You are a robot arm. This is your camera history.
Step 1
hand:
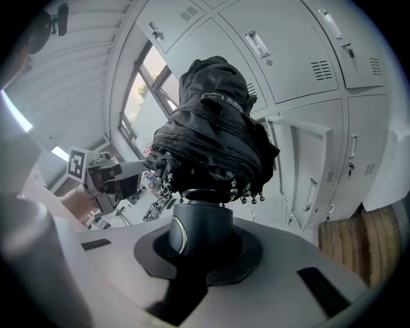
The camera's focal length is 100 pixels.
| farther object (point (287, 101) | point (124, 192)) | Point (287, 101). |
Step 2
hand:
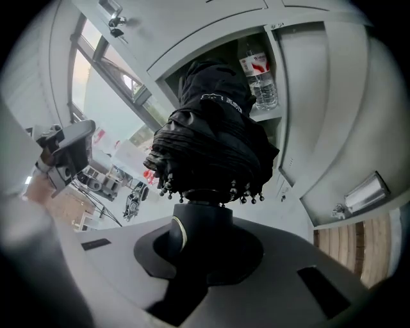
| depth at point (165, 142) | 0.089 m. |
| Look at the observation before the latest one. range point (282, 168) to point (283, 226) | 0.699 m. |
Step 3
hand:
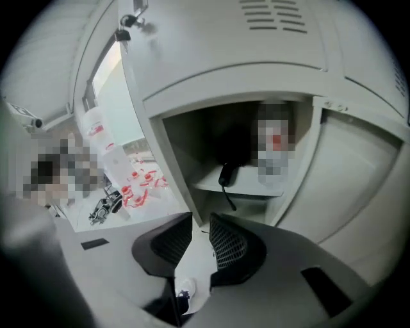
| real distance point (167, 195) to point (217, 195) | 0.411 m. |
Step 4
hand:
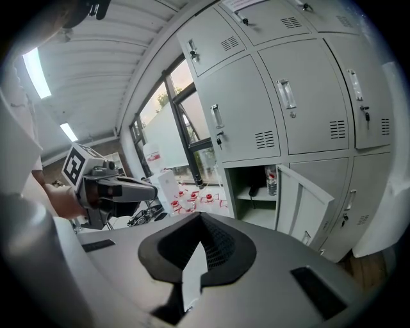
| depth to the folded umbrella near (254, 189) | 0.549 m. |
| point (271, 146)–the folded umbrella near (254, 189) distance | 0.316 m. |
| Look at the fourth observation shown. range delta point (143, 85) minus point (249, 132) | 1.057 m. |
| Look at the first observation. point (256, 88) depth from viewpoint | 0.274 m. |
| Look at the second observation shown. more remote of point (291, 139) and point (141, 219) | Point (141, 219). |
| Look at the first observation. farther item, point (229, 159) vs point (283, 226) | Point (283, 226). |
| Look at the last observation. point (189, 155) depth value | 1.580 m. |
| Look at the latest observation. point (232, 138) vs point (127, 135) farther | Point (127, 135). |
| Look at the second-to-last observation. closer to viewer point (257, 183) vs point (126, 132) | Point (257, 183). |
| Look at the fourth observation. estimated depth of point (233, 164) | 0.458 m. |
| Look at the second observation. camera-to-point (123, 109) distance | 1.011 m. |
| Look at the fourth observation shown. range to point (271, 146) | 0.335 m. |
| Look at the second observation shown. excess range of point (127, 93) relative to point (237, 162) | 0.713 m. |
